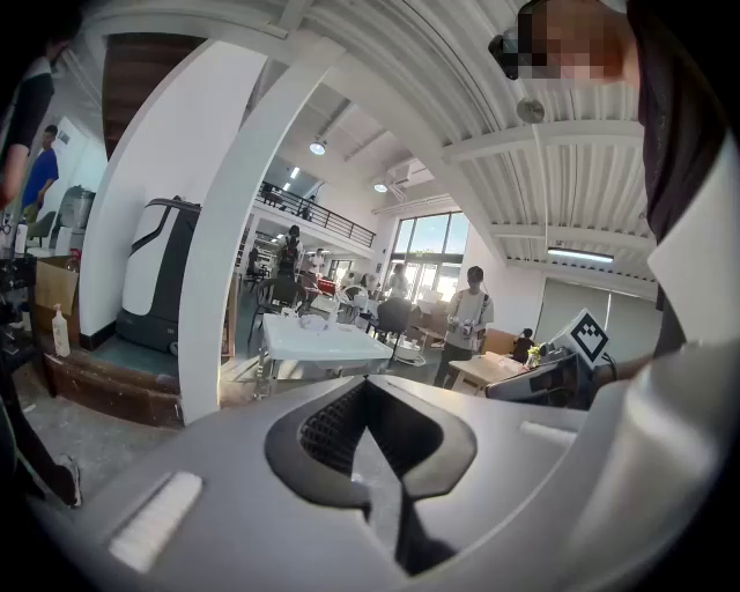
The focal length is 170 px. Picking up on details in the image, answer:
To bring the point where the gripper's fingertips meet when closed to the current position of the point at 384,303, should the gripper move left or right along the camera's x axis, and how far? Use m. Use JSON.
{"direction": "right", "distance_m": 0.204}

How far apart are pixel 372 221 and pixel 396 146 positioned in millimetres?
3449

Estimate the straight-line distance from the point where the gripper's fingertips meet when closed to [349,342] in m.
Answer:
0.947

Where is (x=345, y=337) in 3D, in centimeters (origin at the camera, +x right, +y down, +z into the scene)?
(-13.6, 29.5, 110.7)

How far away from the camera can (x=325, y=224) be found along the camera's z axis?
6807 mm

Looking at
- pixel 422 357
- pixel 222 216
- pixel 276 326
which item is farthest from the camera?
pixel 422 357

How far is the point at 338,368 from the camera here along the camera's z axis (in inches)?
36.79

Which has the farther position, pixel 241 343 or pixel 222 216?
pixel 241 343

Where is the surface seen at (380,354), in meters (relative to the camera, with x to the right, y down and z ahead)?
(0.087, 0.368, 0.986)

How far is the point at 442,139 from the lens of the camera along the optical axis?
1.488 meters

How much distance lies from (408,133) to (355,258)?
704.7 cm

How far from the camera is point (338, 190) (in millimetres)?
6615

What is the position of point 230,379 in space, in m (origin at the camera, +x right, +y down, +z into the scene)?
(-0.912, 0.595, 0.926)

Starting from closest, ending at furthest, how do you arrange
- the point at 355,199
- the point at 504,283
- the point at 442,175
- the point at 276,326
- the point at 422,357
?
the point at 276,326 < the point at 442,175 < the point at 422,357 < the point at 504,283 < the point at 355,199

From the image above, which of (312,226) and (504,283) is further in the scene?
(312,226)

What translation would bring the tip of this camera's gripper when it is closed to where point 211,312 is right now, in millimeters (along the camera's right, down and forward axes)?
(-744, 46, 554)

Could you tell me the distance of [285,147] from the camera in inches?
194.75

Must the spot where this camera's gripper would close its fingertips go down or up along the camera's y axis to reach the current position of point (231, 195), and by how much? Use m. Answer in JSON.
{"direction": "up", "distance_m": 0.497}

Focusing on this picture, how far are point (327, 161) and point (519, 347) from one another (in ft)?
28.194

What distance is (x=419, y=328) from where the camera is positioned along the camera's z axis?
3844 millimetres

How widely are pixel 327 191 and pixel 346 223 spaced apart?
1.570 m

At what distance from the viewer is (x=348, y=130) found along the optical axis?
460.1 centimetres

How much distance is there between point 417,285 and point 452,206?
10.417 ft

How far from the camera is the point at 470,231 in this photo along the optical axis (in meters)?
4.996

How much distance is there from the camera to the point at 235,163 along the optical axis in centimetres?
59.1

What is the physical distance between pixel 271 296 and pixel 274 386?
148.6 cm

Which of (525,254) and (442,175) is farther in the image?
(525,254)
